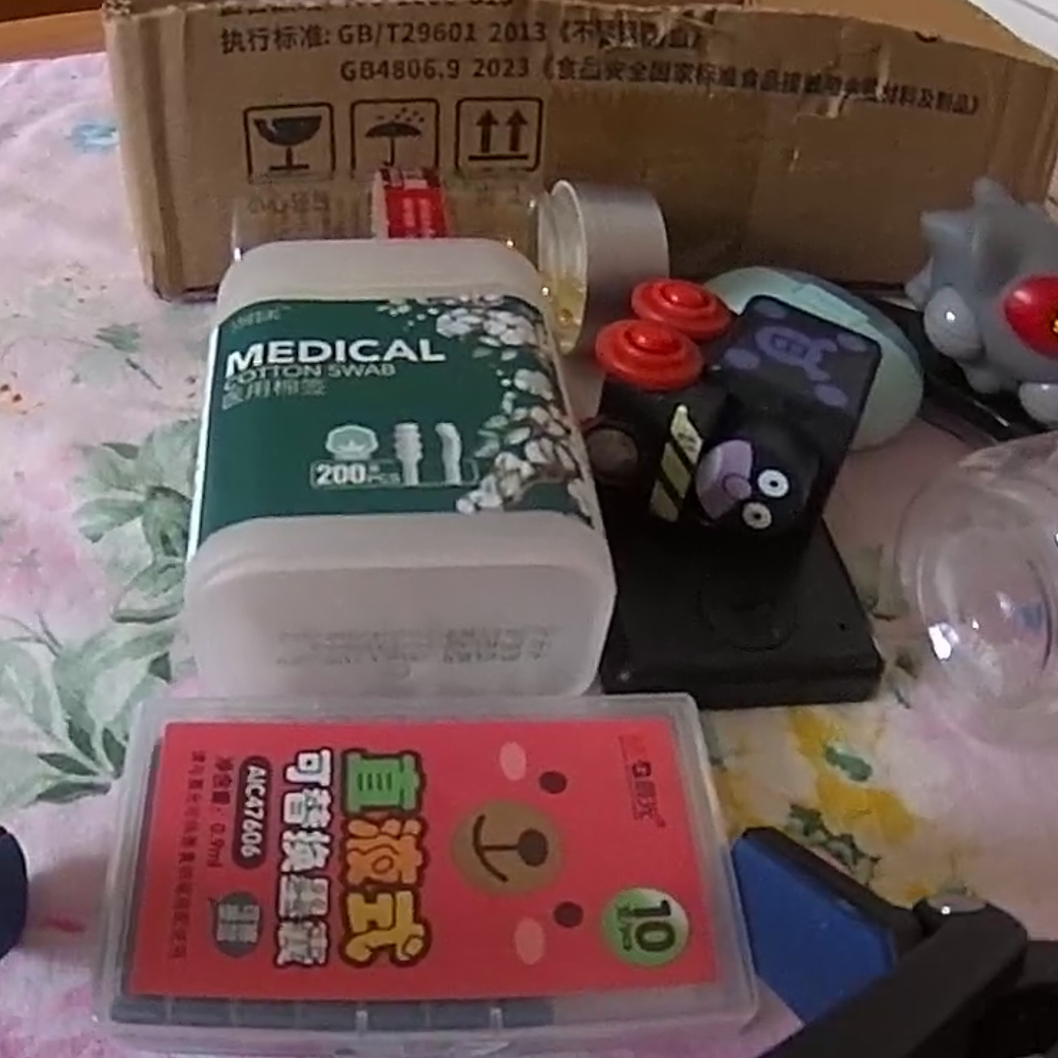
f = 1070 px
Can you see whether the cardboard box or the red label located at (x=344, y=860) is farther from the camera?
the cardboard box
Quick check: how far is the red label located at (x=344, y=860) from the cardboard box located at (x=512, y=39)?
17.7 cm
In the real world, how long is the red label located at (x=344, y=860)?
7.9 cm
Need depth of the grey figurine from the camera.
18.9 cm
